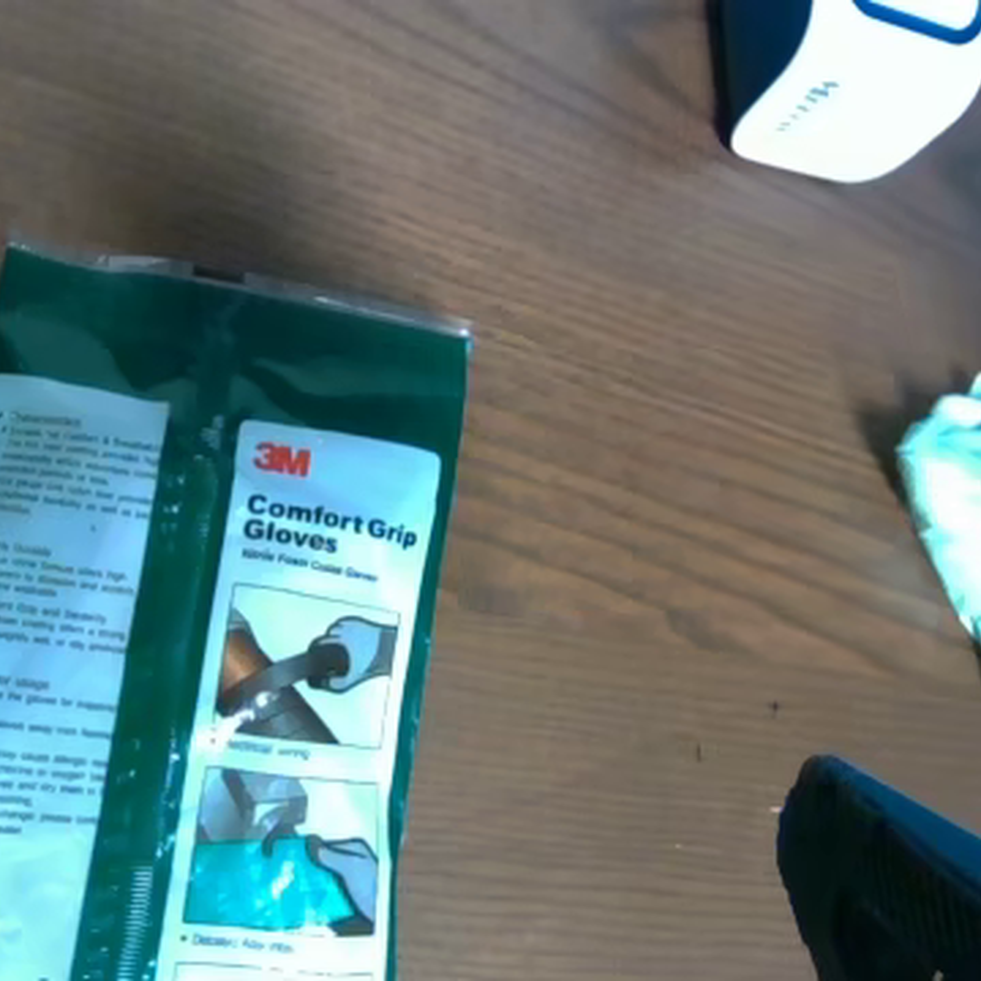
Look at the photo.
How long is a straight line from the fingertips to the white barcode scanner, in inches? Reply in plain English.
Straight-line range from the fingertips to the white barcode scanner: 13.9 inches.
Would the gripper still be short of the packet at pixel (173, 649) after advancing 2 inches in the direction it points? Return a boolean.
true
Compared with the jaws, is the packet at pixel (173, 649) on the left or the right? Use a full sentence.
The lateral correction needed for the packet at pixel (173, 649) is to the left.
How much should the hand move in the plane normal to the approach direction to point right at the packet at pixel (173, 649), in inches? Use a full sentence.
Aligning the claw with the packet at pixel (173, 649) in the end effector's frame takes 2.1 inches to the left and 2.6 inches down.
